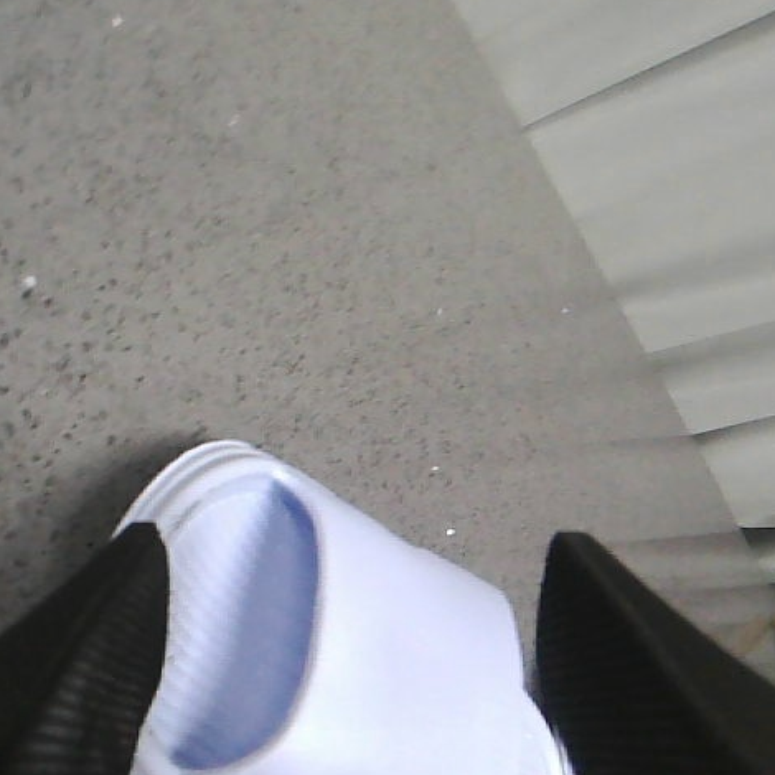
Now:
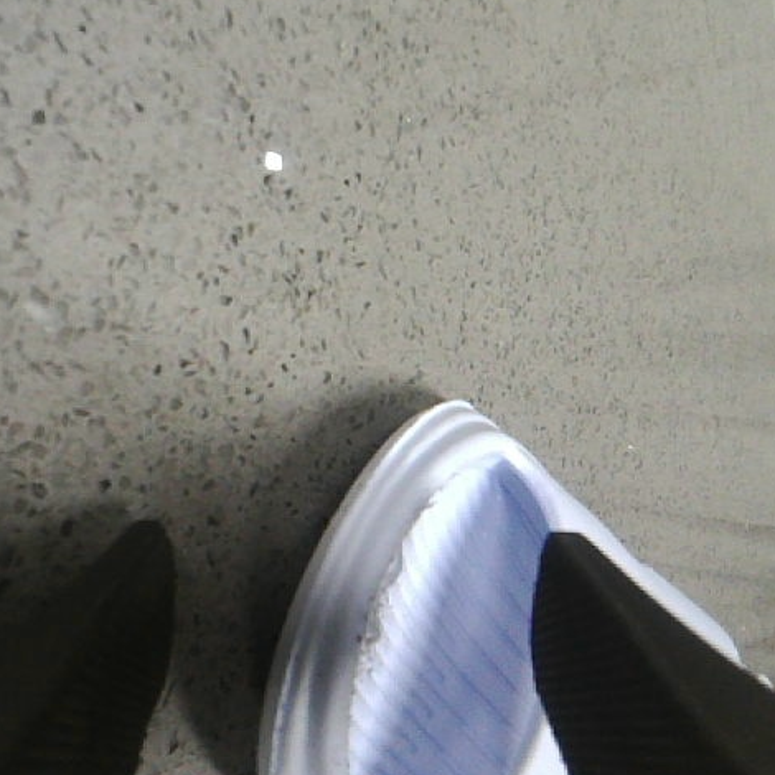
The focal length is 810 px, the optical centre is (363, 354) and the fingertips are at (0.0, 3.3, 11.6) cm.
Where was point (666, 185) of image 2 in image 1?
[424, 251]
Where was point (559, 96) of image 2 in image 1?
[298, 196]
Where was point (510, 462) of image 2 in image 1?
[276, 477]
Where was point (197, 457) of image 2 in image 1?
out of view
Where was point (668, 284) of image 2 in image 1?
[445, 329]
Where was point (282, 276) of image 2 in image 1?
[53, 366]
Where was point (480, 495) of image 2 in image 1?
[257, 508]
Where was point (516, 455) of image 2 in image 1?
[283, 474]
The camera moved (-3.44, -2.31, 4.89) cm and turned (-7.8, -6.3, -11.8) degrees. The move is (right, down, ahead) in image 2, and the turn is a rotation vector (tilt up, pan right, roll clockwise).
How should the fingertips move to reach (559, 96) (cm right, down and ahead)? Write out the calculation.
Match in image 1: (298, 196)
Lens distortion: small
Corrected for the turn = (298, 196) rotated by (7.8, 6.3, 11.8) degrees = (433, 77)
Shift in x = 433 - 559 = -126 px
Pixels from centre = 433 - 363 = 70 px
Depth = (focal length * move right - pixels from centre * move ahead) / shift = (810 * (-3.44) - 70 * 4.89) / (-126) = (-2786.4 - 342.3) / (-126) = -3128.7 / (-126) = 24.8 cm
Right of the camera = (x - centre x) * depth / focal length = (559 - 363) * 24.8 / 810 = 6.0 cm
Down from the camera = (y - centre y) * depth / focal length = (96 - 354) * 24.8 / 810 = -7.9 cm
From the fingertips = (right, down, depth) - fingertips = (6.0, -7.9, 24.8) - (0.0, 3.3, 11.6) = (6.0, -11.2, 13.2) cm
Would the fingertips close on that exact spot? no
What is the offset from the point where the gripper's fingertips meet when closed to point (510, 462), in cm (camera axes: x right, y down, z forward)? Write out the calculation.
Match in image 1: (276, 477)
Lens distortion: small
Corrected for the turn = (276, 477) rotated by (7.8, 6.3, 11.8) degrees = (354, 355)
Shift in x = 354 - 510 = -156 px
Pixels from centre = 354 - 363 = -9 px
Depth = (focal length * move right - pixels from centre * move ahead) / shift = (810 * (-3.44) - (-9) * 4.89) / (-156) = (-2786.4 - (-44.01)) / (-156) = -2742.39 / (-156) = 17.6 cm
Right of the camera = (x - centre x) * depth / focal length = (510 - 363) * 17.6 / 810 = 3.2 cm
Down from the camera = (y - centre y) * depth / focal length = (462 - 354) * 17.6 / 810 = 2.3 cm
From the fingertips = (right, down, depth) - fingertips = (3.2, 2.3, 17.6) - (0.0, 3.3, 11.6) = (3.2, -1.0, 6.0) cm
Would the fingertips close on that exact spot? no
